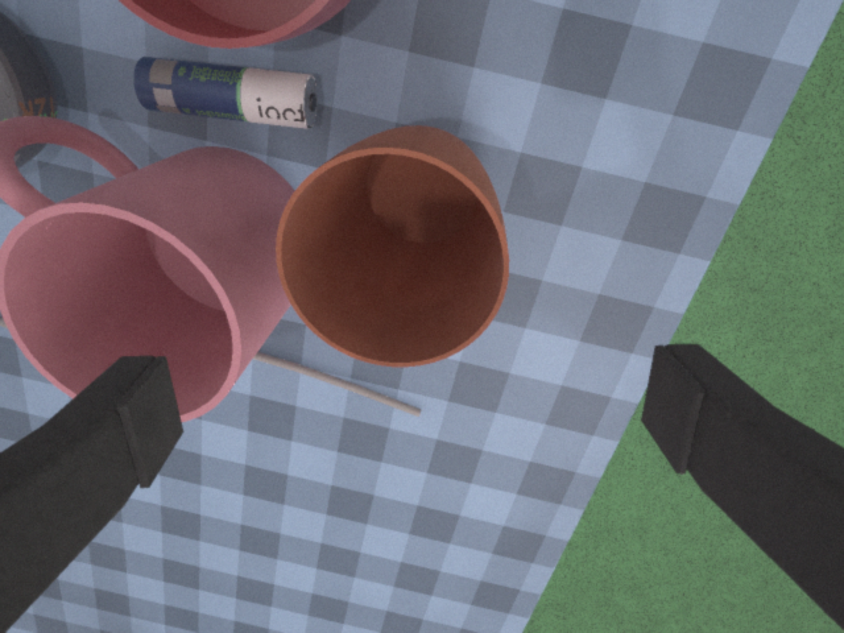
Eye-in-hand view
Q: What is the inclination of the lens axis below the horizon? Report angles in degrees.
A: 61
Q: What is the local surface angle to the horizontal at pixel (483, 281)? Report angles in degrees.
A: 87
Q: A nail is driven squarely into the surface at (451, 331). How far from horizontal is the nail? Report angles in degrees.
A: 1
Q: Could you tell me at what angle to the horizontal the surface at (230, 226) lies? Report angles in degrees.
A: 90
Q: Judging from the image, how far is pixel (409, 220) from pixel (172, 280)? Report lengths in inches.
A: 5.0
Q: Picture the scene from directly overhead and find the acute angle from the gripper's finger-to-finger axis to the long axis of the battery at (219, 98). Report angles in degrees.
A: 6
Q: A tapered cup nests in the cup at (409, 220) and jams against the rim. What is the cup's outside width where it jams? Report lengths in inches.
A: 2.7
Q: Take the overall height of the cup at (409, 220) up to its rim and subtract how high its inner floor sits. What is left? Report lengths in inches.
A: 3.6
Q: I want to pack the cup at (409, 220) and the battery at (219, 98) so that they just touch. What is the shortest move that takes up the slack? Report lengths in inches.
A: 1.0
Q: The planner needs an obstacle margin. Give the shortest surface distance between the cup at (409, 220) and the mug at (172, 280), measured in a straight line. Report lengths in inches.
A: 0.8
